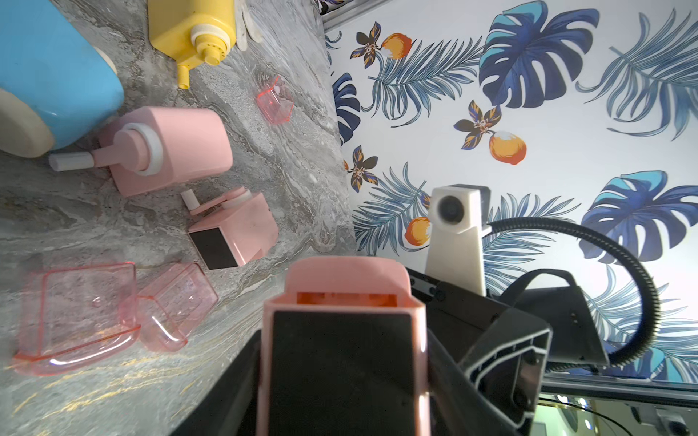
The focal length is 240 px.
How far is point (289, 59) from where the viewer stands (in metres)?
0.504

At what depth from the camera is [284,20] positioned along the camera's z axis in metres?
0.512

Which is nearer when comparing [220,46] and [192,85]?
[220,46]

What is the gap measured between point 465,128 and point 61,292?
75.0cm

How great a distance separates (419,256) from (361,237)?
181 millimetres

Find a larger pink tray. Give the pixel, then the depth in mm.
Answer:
(78, 306), 176 mm

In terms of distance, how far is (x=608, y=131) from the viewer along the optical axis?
0.538 metres

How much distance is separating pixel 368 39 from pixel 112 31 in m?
0.686

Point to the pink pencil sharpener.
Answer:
[344,275]

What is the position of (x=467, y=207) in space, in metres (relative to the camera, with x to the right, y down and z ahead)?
(0.092, 0.001, 0.182)

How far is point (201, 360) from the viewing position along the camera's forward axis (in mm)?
253

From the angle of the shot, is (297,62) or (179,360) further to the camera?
(297,62)

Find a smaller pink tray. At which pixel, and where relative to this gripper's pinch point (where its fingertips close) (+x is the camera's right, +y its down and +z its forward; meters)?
(176, 303), offset (-0.144, 0.028, 0.115)

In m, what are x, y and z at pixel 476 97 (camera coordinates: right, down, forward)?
(0.348, -0.266, 0.636)

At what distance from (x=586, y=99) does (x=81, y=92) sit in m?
0.832

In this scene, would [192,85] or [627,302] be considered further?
[627,302]

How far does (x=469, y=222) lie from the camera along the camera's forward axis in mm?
183

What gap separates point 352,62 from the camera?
0.771 meters

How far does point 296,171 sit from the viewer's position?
470mm

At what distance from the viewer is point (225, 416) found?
2.47 inches
